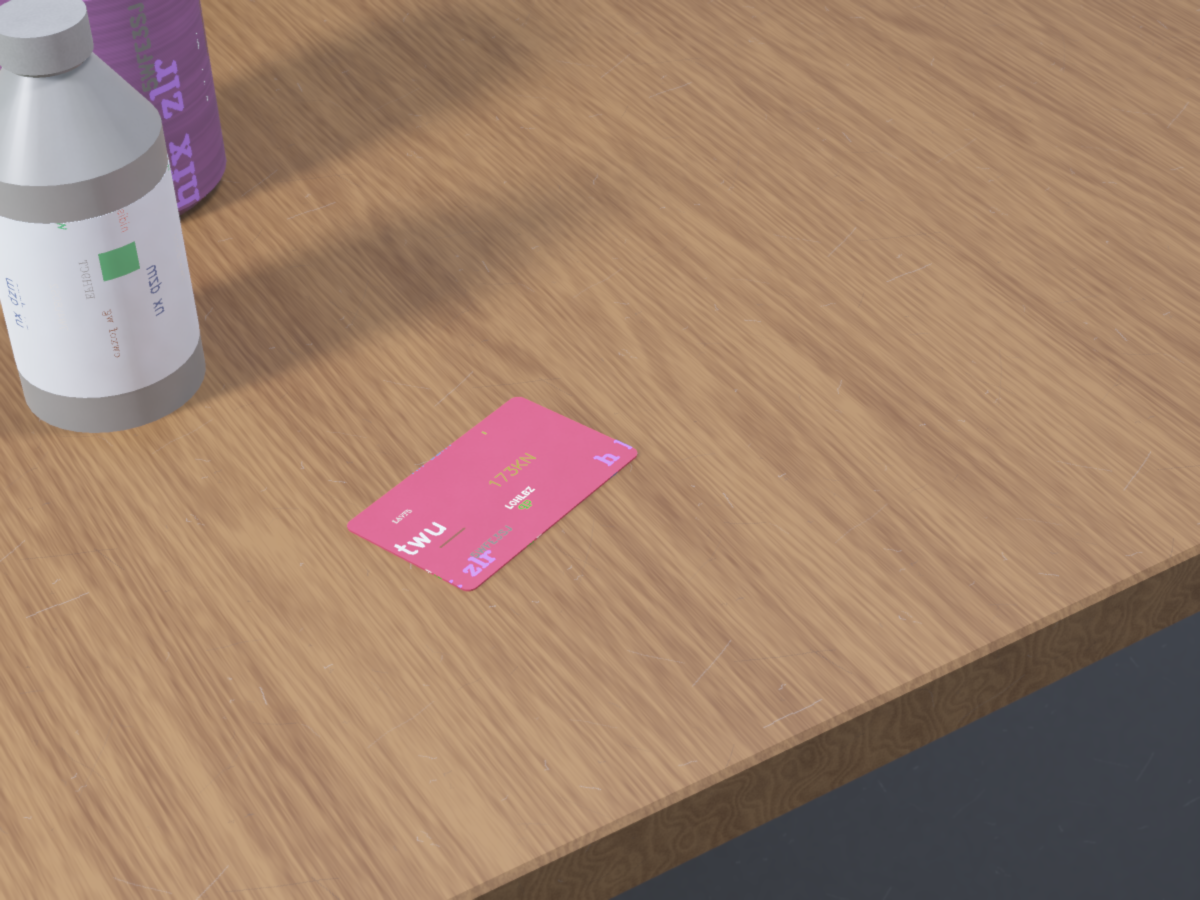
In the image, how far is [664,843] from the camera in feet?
2.129

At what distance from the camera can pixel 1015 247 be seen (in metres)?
0.849

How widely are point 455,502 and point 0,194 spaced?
174mm

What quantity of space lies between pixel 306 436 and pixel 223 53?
279 mm

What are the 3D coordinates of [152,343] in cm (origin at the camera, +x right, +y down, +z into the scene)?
(-14.9, -3.6, 77.1)

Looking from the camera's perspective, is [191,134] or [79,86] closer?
[79,86]

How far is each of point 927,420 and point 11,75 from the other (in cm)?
31.6

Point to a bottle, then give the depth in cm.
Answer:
(88,232), 73.5 cm

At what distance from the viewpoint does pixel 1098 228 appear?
2.810ft

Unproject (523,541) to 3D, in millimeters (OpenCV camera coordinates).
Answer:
(-24, 29, 728)

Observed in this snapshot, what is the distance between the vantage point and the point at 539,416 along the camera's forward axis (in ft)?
2.556

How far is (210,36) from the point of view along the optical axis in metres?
1.005

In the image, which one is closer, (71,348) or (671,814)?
(671,814)

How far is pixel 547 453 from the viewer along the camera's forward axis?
2.503ft

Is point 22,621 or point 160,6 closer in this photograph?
point 22,621

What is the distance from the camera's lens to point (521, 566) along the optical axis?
72.0cm

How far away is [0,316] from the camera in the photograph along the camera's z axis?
84.1 centimetres

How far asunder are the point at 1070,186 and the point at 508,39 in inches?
10.11
